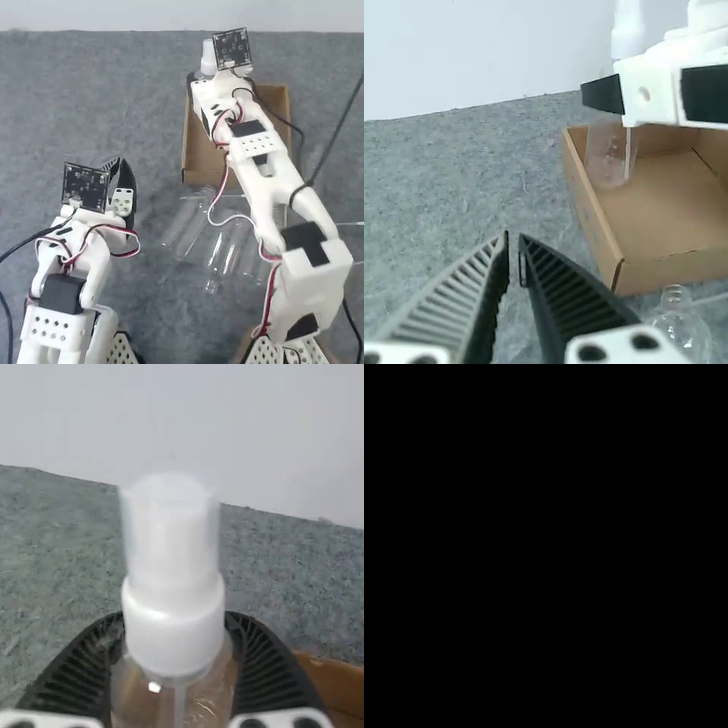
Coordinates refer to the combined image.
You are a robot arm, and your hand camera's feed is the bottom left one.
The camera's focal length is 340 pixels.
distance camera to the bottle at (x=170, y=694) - 11 centimetres
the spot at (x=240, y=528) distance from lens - 44 centimetres
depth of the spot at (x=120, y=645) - 11 centimetres
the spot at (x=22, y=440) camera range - 53 centimetres
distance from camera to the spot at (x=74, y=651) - 10 centimetres
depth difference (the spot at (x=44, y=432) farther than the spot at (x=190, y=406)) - 10 centimetres
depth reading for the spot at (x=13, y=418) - 51 centimetres
